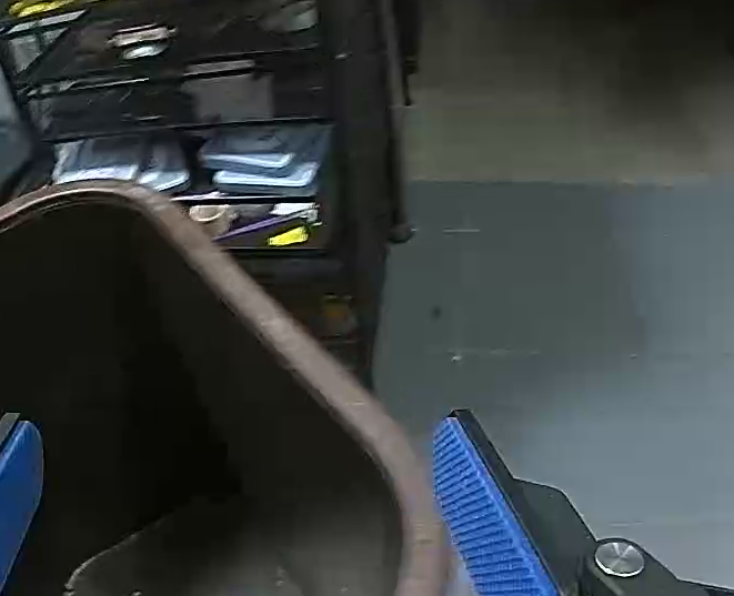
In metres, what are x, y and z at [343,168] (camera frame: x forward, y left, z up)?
(0.667, 0.022, 0.128)

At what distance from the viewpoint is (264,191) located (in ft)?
2.110

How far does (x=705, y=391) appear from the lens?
98.2cm

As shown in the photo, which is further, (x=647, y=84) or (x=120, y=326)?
(x=647, y=84)

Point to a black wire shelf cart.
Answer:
(172,36)

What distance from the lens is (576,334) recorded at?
3.598 feet

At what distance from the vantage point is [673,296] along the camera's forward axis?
1.133 m

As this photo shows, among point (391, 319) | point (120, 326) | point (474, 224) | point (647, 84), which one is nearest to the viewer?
point (120, 326)

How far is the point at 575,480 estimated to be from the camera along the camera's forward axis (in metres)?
0.904

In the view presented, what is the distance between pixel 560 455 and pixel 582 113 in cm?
98.9

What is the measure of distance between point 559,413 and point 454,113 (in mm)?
917

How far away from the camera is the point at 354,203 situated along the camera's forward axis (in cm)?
70.2

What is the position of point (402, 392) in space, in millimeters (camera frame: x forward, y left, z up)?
(1040, -56, -143)

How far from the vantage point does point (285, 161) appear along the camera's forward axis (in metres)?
0.652

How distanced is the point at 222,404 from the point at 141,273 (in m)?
0.086

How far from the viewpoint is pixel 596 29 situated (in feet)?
6.503

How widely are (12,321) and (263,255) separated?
322 millimetres

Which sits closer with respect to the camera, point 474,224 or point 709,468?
point 709,468

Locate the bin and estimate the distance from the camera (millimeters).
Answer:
[416, 535], 190 millimeters
